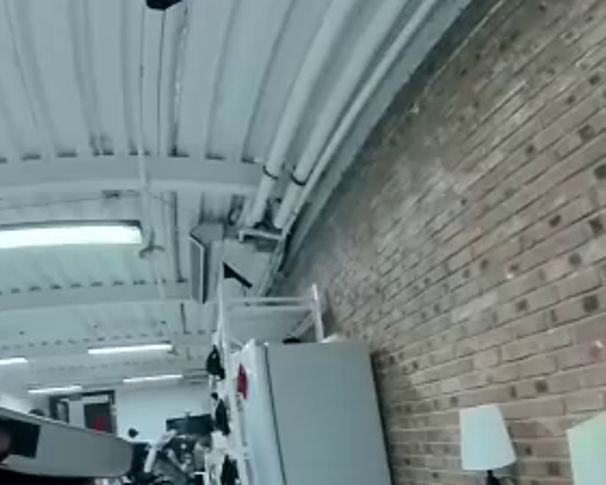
Which one's further back, the point at x=236, y=274 or the point at x=346, y=151?
a: the point at x=346, y=151 b: the point at x=236, y=274
b: the point at x=236, y=274
How long would a straight line from the point at x=346, y=151 to the point at x=139, y=201 be?
a: 88 centimeters b: 167 centimeters
b: 167 centimeters
So how far away from us is the point at x=93, y=345 in this picture?
a: 402 centimeters b: 220 centimeters c: 736 centimeters d: 1345 centimeters
a: 402 centimeters
So is the point at x=438, y=434 further from the camera than 220 centimeters, would you say?
a: Yes b: No
b: No
